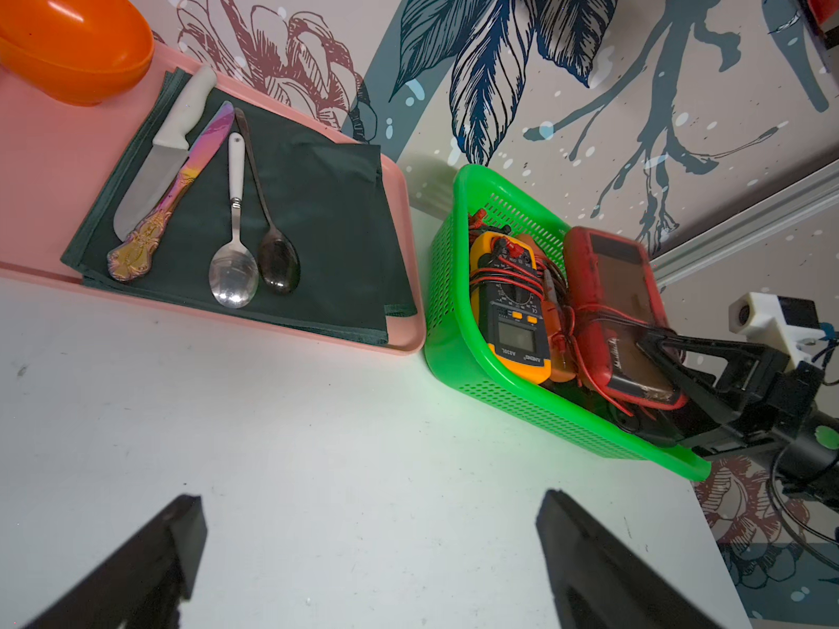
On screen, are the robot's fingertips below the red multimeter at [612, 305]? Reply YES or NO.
YES
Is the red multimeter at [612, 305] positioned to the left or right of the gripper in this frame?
right
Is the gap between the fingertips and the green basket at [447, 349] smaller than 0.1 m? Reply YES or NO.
NO
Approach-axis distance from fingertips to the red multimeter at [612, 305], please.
24.7 cm
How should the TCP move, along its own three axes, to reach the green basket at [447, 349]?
right by 6.8 cm / down by 9.1 cm / forward by 21.1 cm
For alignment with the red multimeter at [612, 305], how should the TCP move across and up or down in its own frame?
right by 23.5 cm / down by 6.6 cm
